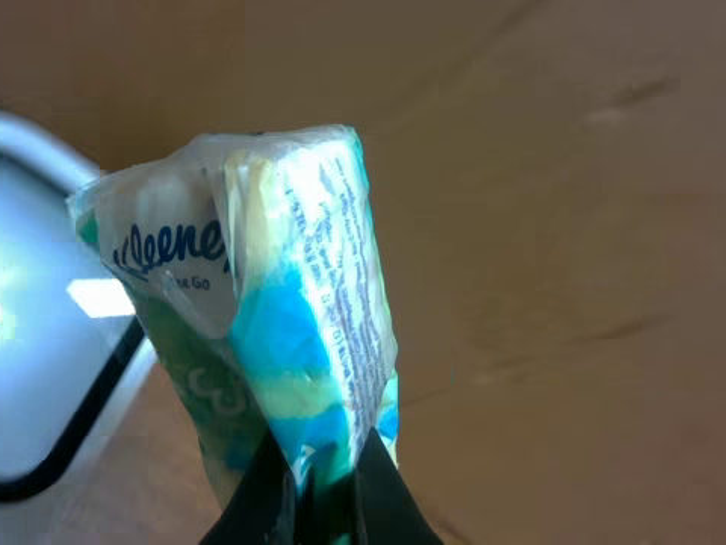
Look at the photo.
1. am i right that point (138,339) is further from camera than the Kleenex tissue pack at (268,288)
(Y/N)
Y
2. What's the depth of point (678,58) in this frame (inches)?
6.0 inches
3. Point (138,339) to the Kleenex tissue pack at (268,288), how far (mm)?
101 millimeters
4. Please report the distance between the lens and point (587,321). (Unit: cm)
22.4 centimeters
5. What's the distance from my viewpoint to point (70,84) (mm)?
203 millimeters
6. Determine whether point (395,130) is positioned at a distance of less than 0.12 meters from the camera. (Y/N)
N
